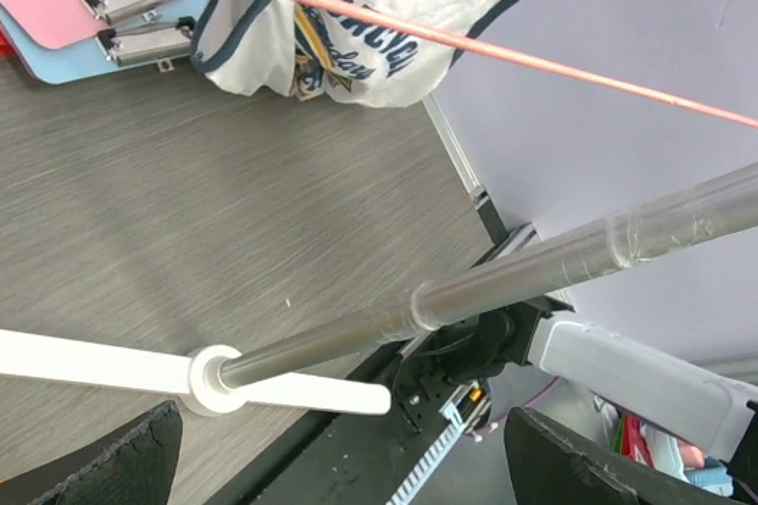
Going sideways, which direction moves the gripper toward the white cloth at <255, 39>: right or left?
Left.
Relative position in the image: is the pink clipboard at <53, 17> right or left of the white cloth at <255, 39>?
Left.
Would going 0.2 metres forward take the gripper's fingertips beyond the pink clipboard at <53, 17>?
Nope.
